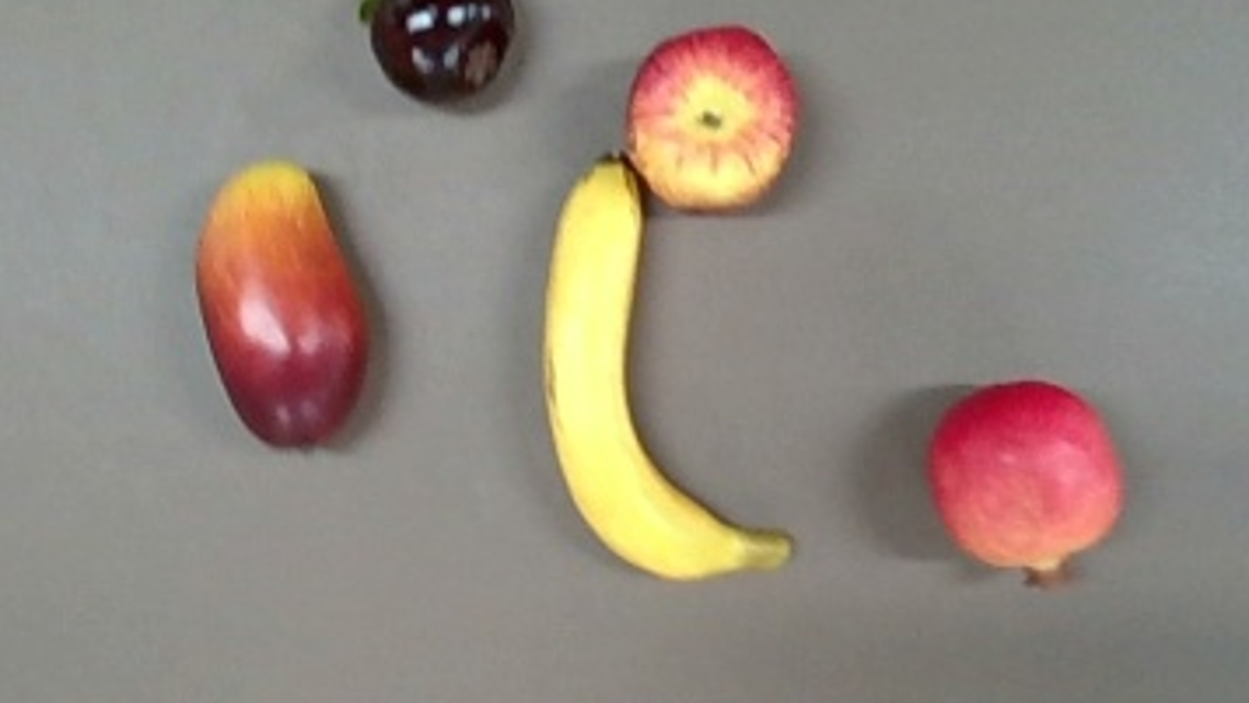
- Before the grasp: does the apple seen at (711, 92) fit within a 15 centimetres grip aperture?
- Yes.
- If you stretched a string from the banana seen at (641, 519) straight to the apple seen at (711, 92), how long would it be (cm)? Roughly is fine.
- Roughly 18 centimetres.
